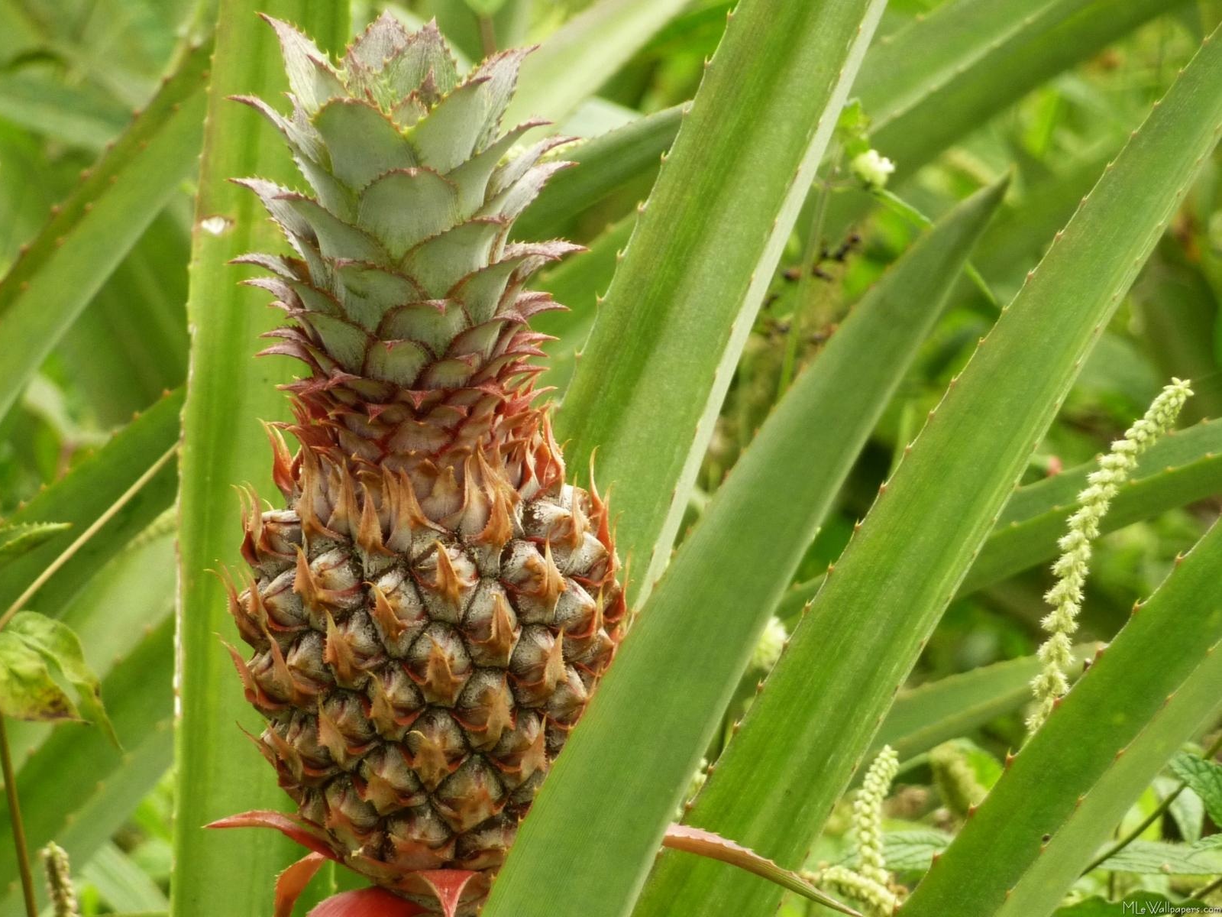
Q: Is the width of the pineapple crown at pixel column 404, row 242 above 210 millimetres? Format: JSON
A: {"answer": false}
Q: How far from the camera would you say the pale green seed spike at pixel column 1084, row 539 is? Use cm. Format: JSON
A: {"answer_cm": 62.3}
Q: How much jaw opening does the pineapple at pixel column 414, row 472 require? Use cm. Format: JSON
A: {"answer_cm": 9.8}
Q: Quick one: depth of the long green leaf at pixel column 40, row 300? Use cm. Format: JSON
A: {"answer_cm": 82.0}
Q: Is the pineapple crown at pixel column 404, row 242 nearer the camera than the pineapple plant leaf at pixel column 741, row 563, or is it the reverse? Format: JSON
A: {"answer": "pineapple plant leaf"}
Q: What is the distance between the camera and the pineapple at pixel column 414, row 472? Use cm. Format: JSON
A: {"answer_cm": 59.8}
